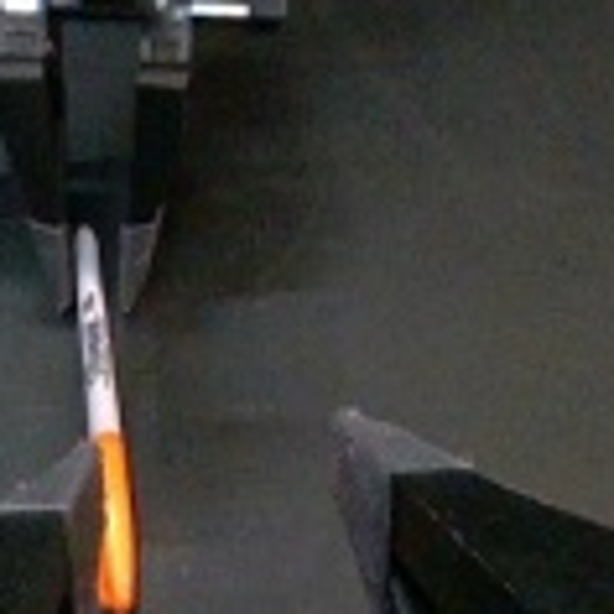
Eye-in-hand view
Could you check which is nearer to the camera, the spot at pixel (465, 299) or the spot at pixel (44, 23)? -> The spot at pixel (44, 23).
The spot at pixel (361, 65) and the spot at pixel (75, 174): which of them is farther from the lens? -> The spot at pixel (361, 65).
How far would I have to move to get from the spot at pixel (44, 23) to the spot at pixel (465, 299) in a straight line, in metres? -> Approx. 0.194 m.
